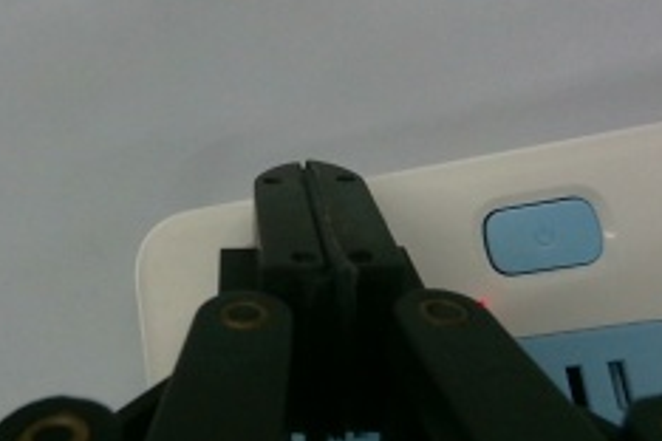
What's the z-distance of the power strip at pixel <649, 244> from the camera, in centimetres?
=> ~9.8 centimetres
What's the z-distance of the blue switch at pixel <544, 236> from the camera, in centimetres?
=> ~10.2 centimetres
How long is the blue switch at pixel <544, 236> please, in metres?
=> ~0.017 metres
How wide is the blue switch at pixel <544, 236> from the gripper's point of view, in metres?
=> ~0.011 metres
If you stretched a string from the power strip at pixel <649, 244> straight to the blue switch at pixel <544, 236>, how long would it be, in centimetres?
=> ~1.6 centimetres
